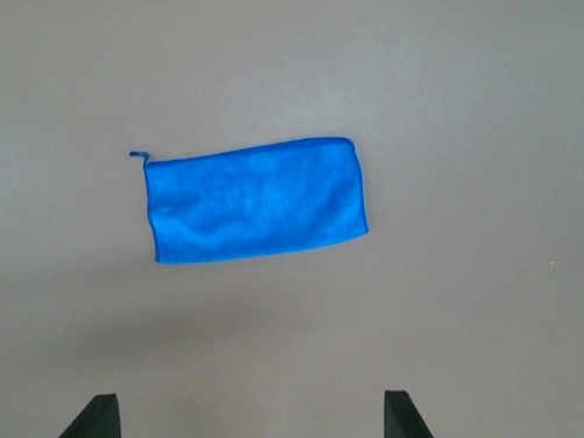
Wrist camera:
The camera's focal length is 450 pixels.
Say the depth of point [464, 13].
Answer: 59.9 cm
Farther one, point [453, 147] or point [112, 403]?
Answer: Point [453, 147]
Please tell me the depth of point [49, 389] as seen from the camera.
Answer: 62.9 cm
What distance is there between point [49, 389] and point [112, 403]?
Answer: 59.9 cm
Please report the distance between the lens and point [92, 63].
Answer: 58.3 cm
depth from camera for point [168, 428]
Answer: 64.2 cm
